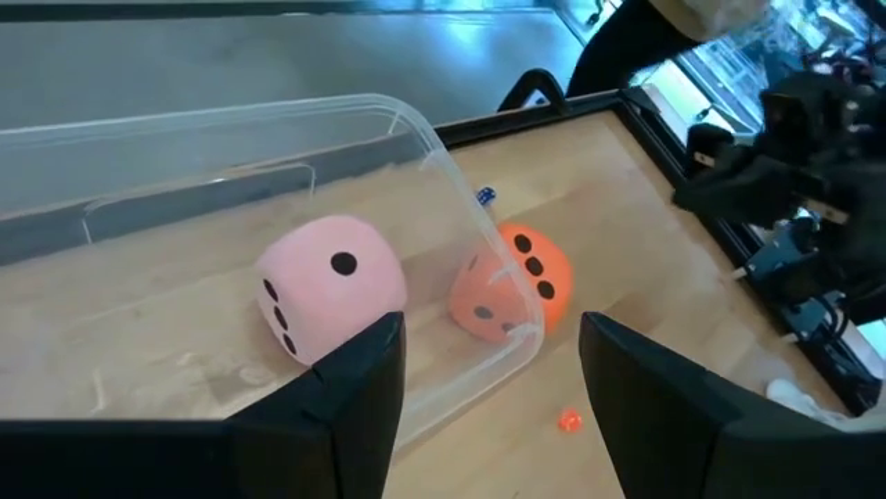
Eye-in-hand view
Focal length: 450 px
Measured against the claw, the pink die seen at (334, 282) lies left.
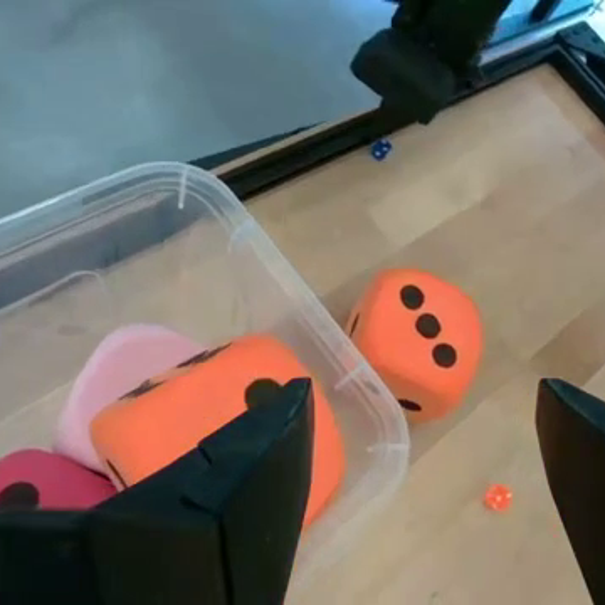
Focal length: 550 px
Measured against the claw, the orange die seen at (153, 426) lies left.
